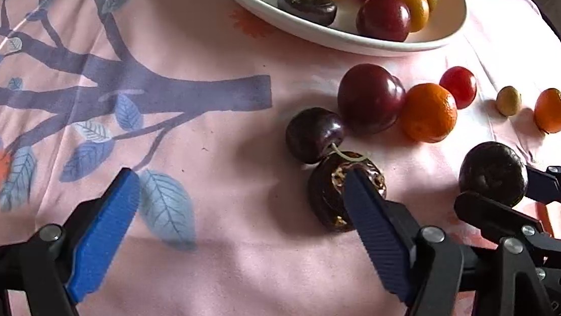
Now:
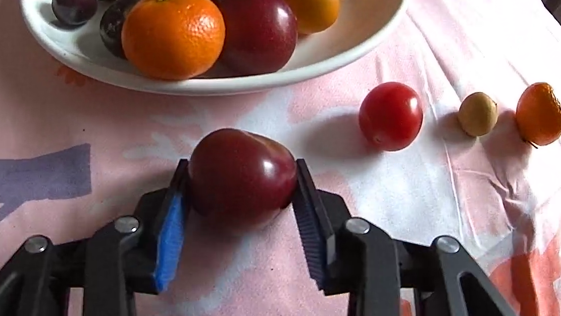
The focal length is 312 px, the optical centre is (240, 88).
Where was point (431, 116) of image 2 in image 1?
[479, 97]
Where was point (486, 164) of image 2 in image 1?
[514, 135]
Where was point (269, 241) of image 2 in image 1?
[389, 149]
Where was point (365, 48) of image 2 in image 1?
[446, 41]
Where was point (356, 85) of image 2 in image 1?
[433, 69]
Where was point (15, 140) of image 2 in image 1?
[194, 67]
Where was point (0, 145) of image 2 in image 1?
[177, 69]
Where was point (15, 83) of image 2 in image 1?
[189, 27]
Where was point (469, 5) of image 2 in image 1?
[504, 36]
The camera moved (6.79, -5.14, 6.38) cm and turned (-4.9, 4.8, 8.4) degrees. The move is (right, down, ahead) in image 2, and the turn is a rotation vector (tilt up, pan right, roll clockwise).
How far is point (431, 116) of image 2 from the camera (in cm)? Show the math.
Same point in image 1: (479, 97)
Lens distortion: too large to triangulate
Depth by eye ~ 14.6 cm
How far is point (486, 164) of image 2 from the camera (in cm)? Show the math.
Same point in image 1: (514, 135)
Lens distortion: too large to triangulate
Depth by eye ~ 12.9 cm
